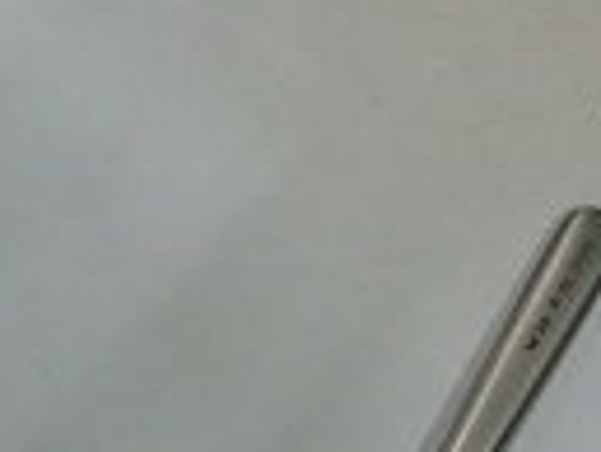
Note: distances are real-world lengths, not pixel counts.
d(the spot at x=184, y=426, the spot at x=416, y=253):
61 millimetres
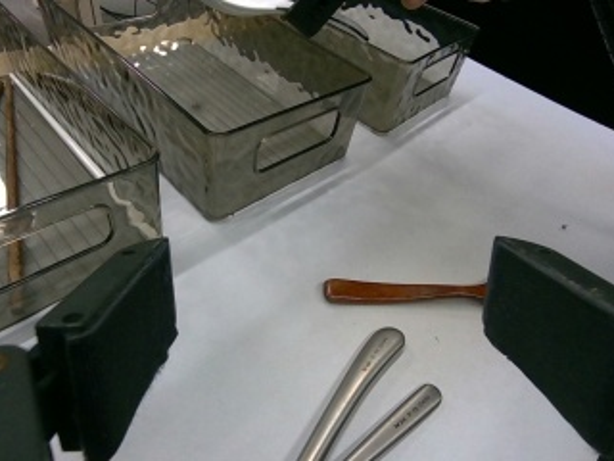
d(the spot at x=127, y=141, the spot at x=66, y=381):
207 millimetres
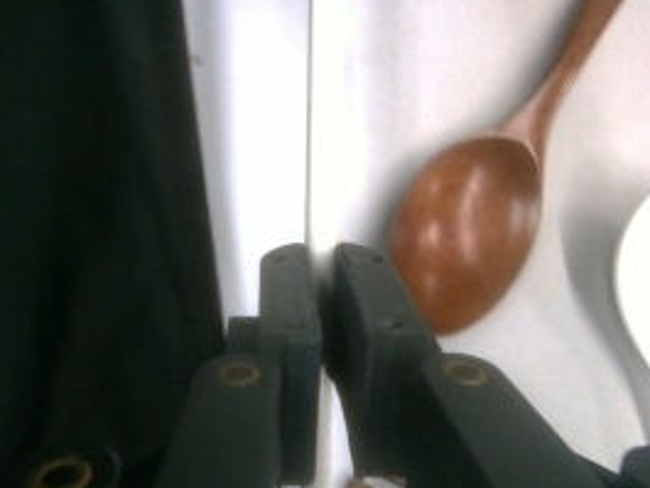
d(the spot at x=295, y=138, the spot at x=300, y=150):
4 millimetres
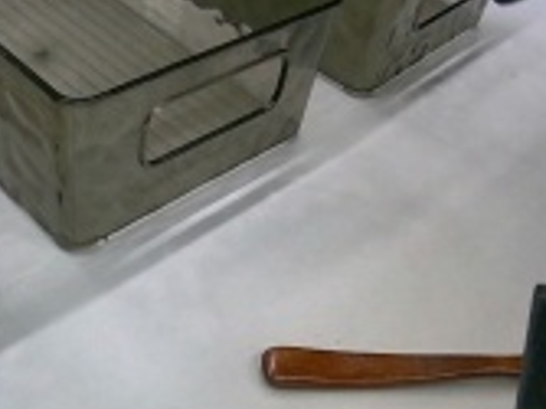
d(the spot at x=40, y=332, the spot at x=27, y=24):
218 millimetres
